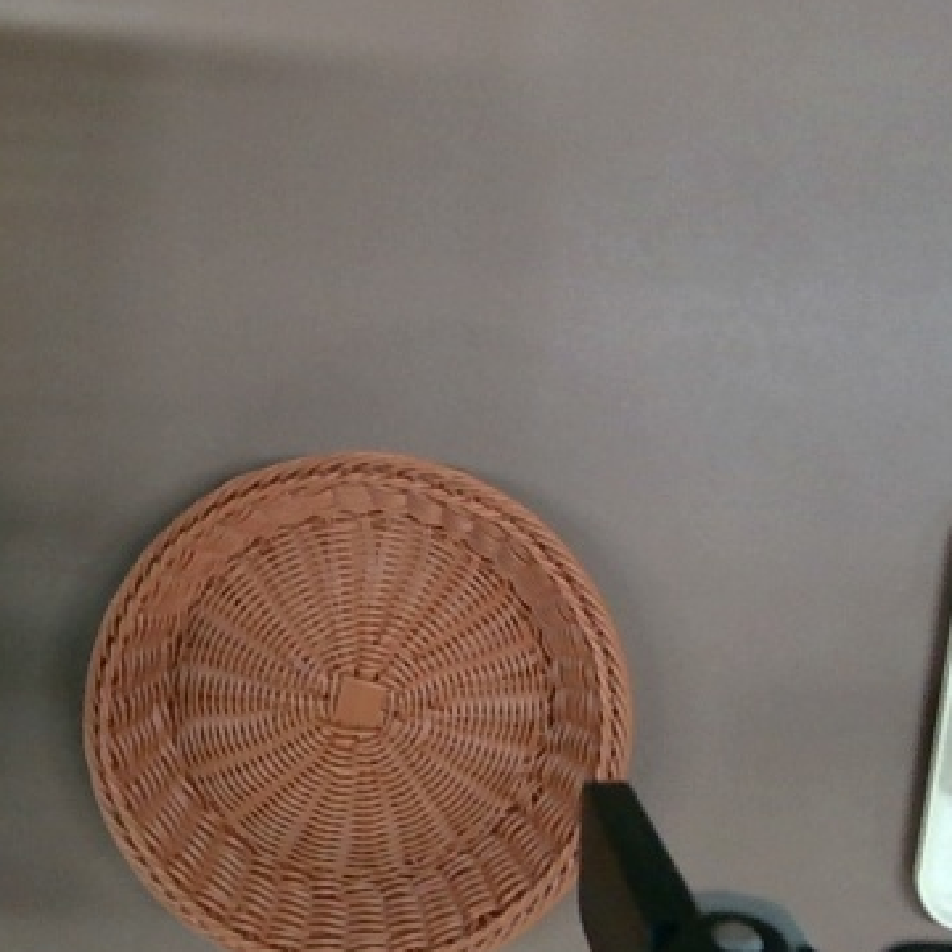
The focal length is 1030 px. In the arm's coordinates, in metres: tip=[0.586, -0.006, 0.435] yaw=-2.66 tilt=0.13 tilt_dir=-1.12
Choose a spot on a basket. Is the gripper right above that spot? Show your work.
Basket: pixel (360, 715)
Spot straight below the gripper: (394, 516)
Error right in the picture ~ -0.021 m
Error up in the picture ~ -0.115 m
Picture right, in the arm's axes = (cos(yaw), sin(yaw)) = (cos(-2.66), sin(-2.66)) = (-0.886, -0.463)
Picture up, in the arm's axes = (-sin(yaw), cos(yaw)) = (0.463, -0.886)
Move = error right * picture right + error up * picture up = -0.021 * (-0.886, -0.463) + (-0.115) * (0.463, -0.886) = (-0.035, 0.112) m
Target = tip + move = (0.586, -0.006) + (-0.035, 0.112) = (0.551, 0.106) m
Length of the move = sqrt((-0.035)**2 + 0.112**2) = 0.117 m
Lined up (within 0.02 m)? 0.117 >= 0.02, so no
